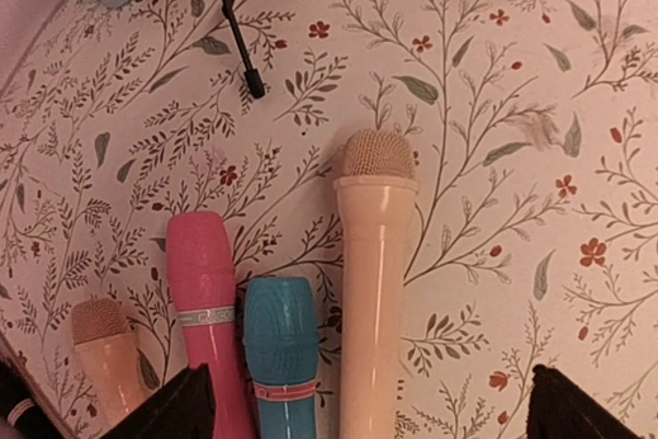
Sweeping upward from the bottom border of the picture, would the blue plastic microphone located at (x=279, y=306) be reached after the long cream microphone located at (x=375, y=188)? Return JSON.
Answer: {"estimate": "no"}
Which direction word would guide someone correctly about where the pink plastic microphone located at (x=198, y=246) is relative to the long cream microphone located at (x=375, y=188), left or right? Return JSON.
Answer: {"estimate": "left"}
If the pink plastic microphone located at (x=198, y=246) tows the long cream microphone located at (x=375, y=188) behind it, which way is the pair heading in the image, right or left? Return JSON.
Answer: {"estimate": "left"}
Which is safer from a crop that removes the top part of the photo, the long cream microphone located at (x=375, y=188) or the blue plastic microphone located at (x=279, y=306)? Return JSON.
Answer: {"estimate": "the blue plastic microphone"}
For a vector drawn from the short beige microphone located at (x=105, y=341) to the blue plastic microphone located at (x=279, y=306) in image coordinates, does its horizontal component point right or left? Return JSON.
Answer: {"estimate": "right"}
